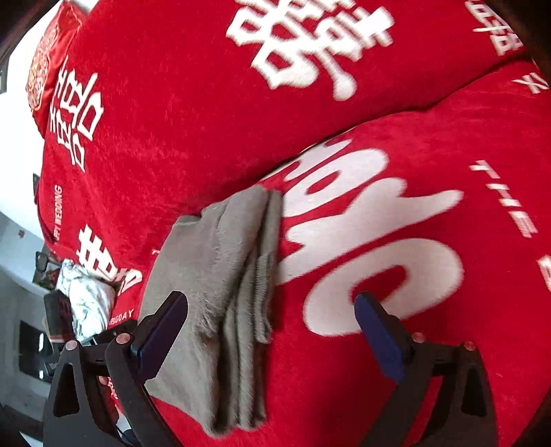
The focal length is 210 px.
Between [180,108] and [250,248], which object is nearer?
[250,248]

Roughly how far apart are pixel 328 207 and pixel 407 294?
0.12 m

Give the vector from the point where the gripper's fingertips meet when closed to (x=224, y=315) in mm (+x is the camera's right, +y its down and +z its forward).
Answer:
(-38, 28, 29)

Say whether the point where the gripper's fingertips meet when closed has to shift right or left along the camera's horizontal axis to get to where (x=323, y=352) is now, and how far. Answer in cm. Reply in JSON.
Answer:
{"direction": "right", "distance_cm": 3.7}

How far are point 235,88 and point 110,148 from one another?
25.1 cm

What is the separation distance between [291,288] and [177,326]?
109 millimetres

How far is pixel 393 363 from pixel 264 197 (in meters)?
0.21

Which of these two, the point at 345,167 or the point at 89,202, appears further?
the point at 89,202

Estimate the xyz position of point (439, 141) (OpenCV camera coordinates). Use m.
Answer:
(0.179, -0.099, 0.155)

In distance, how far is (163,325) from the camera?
0.08m

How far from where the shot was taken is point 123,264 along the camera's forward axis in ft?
1.68

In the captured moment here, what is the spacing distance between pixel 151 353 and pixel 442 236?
186mm

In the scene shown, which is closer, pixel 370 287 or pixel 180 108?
pixel 370 287

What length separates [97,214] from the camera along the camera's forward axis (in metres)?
0.42

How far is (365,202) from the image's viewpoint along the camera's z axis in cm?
17.7

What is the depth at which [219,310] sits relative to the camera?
0.16m

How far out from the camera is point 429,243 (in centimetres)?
12.0

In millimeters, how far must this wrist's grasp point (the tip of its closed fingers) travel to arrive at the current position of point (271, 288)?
47

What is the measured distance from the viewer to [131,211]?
352 mm

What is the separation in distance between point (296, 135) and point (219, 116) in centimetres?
9.8

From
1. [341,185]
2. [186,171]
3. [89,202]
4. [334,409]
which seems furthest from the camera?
[89,202]

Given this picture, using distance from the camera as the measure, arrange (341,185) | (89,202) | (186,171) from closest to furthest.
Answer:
(341,185), (186,171), (89,202)

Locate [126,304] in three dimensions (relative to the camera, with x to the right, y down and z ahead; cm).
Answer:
(-47.9, 23.5, 55.7)

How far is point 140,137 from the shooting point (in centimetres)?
25.1

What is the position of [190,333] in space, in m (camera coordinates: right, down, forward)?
(-0.064, 0.080, 0.148)

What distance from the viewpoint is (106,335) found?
0.574ft

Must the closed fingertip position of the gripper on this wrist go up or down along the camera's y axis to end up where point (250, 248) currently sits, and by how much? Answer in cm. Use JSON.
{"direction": "up", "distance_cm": 2.4}
